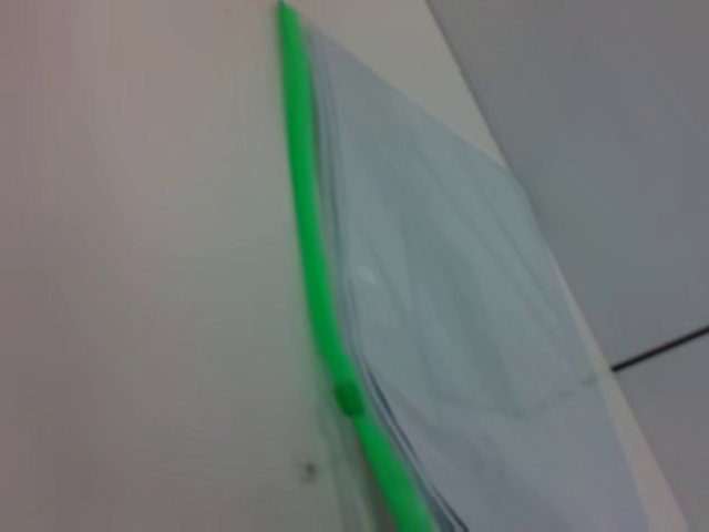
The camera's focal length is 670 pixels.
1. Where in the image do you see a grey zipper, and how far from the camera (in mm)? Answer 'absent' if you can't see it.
absent
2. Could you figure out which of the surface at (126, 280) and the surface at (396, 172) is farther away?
the surface at (396, 172)
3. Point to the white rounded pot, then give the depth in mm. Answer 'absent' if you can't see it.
absent
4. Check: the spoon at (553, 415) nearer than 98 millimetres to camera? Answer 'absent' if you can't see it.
absent
